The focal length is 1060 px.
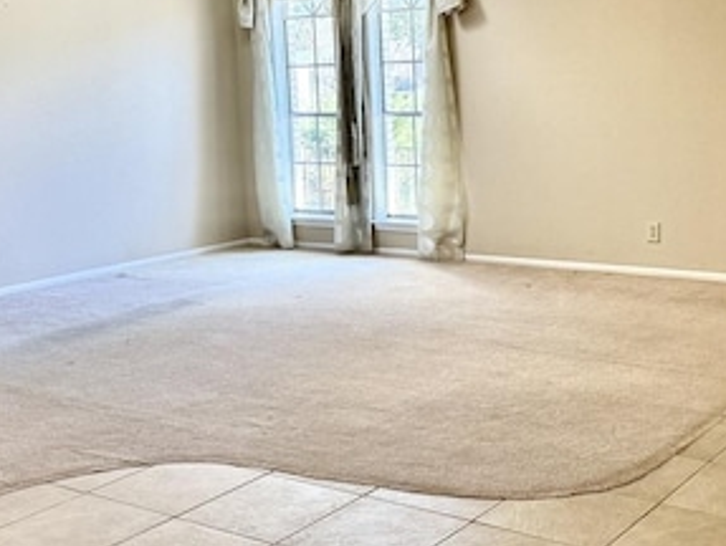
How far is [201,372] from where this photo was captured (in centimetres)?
499

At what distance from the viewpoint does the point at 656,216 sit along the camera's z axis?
660cm

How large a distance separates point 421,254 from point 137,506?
4453 mm

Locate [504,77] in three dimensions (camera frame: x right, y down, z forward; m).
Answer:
(0.97, -1.33, 7.14)

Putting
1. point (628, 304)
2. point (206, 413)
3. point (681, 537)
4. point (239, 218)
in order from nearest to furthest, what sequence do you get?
point (681, 537) < point (206, 413) < point (628, 304) < point (239, 218)

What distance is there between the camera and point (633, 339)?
5190 millimetres

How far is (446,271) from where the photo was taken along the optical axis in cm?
719

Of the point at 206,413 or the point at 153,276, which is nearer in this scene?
the point at 206,413

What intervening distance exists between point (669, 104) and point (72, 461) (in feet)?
13.8

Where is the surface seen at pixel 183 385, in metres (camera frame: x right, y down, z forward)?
(-0.79, 0.50, 4.81)

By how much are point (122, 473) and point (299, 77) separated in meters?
5.09

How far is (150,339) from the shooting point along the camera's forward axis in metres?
5.66

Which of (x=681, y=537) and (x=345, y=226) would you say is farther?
(x=345, y=226)

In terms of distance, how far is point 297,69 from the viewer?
27.5 ft

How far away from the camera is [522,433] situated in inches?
156

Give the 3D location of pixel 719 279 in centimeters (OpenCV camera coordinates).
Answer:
(218, 4, 637)

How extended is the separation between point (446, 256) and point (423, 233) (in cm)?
24

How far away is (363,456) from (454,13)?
4.26 m

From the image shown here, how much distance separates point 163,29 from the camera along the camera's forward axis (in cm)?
800

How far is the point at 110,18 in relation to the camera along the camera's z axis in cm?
758

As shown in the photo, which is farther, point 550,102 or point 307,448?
point 550,102

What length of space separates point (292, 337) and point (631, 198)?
8.20 ft

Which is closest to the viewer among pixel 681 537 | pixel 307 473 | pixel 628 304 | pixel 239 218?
pixel 681 537
